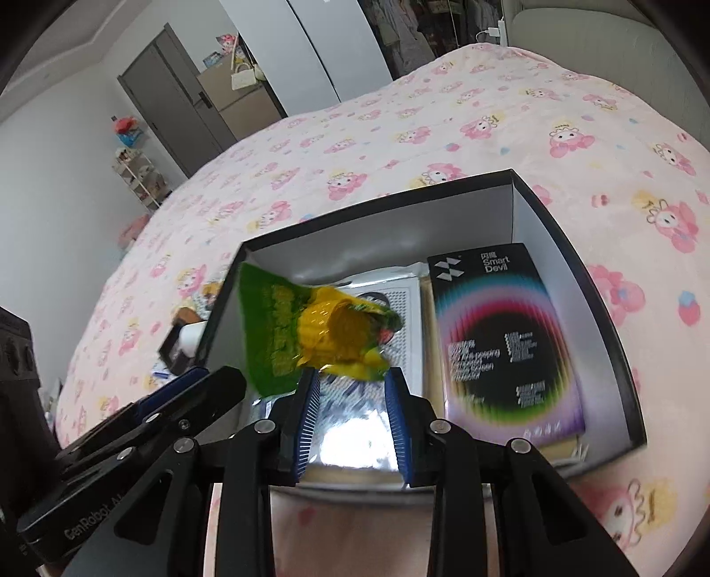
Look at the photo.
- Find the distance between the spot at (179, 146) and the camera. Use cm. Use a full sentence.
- The spot at (179, 146) has a depth from the camera of 214.9 centimeters.
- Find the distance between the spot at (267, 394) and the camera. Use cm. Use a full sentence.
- The spot at (267, 394) has a depth from the camera of 20.0 centimeters.
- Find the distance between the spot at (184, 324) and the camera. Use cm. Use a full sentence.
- The spot at (184, 324) has a depth from the camera of 35.3 centimeters.
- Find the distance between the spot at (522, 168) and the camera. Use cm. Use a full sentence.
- The spot at (522, 168) has a depth from the camera of 30.4 centimeters.
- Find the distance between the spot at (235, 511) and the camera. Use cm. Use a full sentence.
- The spot at (235, 511) has a depth from the camera of 4.4 centimeters.
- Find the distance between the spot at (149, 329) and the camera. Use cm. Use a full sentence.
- The spot at (149, 329) has a depth from the camera of 44.6 centimeters.
